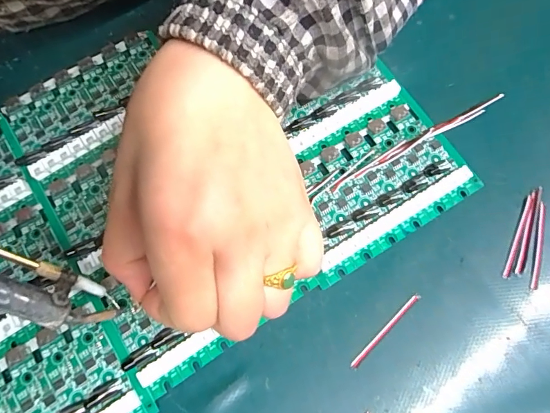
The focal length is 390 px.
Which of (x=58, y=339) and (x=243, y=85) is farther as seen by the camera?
(x=58, y=339)

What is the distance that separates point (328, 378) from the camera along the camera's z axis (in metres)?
0.187

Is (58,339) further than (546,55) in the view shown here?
No

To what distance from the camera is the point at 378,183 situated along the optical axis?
21.2 cm

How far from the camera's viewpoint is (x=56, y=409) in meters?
0.181

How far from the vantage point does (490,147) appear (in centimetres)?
22.2

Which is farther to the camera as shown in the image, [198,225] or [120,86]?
[120,86]

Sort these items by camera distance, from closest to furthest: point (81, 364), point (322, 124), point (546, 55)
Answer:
point (81, 364)
point (322, 124)
point (546, 55)

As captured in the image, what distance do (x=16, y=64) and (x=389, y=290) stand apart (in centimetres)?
26.0

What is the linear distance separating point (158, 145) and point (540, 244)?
0.649 feet

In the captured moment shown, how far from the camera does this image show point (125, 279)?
17.8 cm

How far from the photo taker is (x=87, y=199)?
0.701 feet

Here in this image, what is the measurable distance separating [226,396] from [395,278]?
0.103 m

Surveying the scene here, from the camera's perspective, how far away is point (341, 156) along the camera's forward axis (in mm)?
217

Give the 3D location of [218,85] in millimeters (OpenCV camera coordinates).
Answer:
(-22, -48, 155)

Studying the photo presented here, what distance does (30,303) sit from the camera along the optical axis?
0.504 feet

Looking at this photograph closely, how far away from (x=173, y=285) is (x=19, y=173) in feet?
0.457

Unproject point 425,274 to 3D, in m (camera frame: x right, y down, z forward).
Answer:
(0.078, 0.035, 0.201)

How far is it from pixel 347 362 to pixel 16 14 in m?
0.254

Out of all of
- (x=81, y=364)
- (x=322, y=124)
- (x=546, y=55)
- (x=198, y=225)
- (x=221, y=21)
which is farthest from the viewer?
(x=546, y=55)

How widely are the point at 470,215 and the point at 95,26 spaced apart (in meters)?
0.253

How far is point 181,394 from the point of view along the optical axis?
18.6 cm

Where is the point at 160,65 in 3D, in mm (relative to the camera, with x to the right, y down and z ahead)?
(-46, -57, 158)
